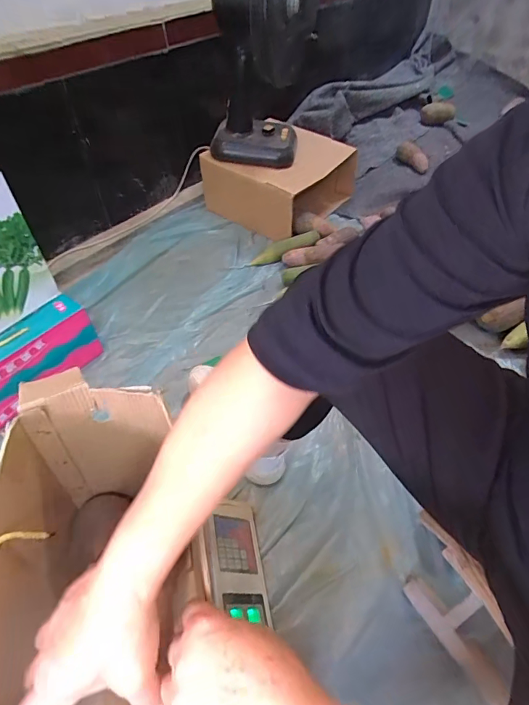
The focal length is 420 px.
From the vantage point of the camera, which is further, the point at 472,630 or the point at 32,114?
the point at 32,114

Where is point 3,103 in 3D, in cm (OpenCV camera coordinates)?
(-55.0, -52.8, 86.0)

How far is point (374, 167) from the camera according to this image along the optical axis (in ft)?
5.070

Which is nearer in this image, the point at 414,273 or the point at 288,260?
the point at 414,273

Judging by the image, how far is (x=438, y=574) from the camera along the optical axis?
0.660 m

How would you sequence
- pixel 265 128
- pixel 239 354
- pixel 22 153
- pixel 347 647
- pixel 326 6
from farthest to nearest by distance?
pixel 326 6 → pixel 265 128 → pixel 22 153 → pixel 347 647 → pixel 239 354

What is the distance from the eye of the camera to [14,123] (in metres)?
0.920

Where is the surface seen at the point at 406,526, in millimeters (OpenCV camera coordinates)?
(233, 284, 712)

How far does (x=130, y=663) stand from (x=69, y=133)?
1083 millimetres

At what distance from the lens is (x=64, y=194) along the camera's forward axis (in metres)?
1.173

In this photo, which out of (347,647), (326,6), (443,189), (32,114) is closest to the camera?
(443,189)

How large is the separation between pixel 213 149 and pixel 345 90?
35.73 inches

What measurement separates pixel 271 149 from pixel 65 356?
0.814m

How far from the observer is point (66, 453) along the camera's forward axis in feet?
1.662

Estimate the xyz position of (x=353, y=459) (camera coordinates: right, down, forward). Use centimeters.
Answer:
(15.7, 18.7, 75.8)

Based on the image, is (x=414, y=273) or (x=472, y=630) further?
(x=472, y=630)

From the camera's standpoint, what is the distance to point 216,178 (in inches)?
47.83

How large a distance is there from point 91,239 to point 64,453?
83.4cm

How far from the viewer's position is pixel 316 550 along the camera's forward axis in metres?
0.692

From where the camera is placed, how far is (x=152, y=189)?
50.95 inches

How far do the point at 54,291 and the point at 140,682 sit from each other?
2.482ft

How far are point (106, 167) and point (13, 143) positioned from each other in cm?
23.2

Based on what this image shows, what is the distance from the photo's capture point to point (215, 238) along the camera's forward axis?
4.051 feet
